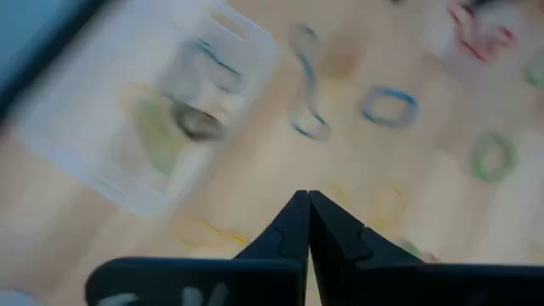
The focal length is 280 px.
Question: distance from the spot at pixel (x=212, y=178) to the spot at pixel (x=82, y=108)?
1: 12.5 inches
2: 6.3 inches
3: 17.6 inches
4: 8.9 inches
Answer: 2: 6.3 inches

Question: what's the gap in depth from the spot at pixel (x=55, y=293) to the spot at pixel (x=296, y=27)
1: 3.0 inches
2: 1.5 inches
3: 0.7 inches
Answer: 1: 3.0 inches

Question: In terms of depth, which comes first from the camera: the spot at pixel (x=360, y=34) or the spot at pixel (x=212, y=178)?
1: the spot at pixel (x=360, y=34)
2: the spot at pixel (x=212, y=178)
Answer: 2: the spot at pixel (x=212, y=178)

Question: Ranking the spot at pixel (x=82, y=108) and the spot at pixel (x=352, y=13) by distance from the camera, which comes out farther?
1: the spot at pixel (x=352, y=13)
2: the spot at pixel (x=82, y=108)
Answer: 1: the spot at pixel (x=352, y=13)

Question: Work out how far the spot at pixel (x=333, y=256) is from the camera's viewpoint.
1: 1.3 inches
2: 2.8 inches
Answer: 2: 2.8 inches

